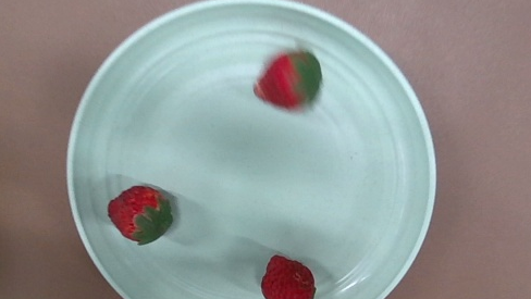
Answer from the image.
(1) Would the plate at x=326, y=186 slide through a gap that the red strawberry at x=140, y=211 only barely fits through?
Solution: no
(2) Suppose the red strawberry at x=140, y=211 exactly fills one box and the plate at x=326, y=186 exactly fills another. Which box holds the red strawberry at x=140, y=211, the bigger box or the smaller box?
Solution: the smaller box
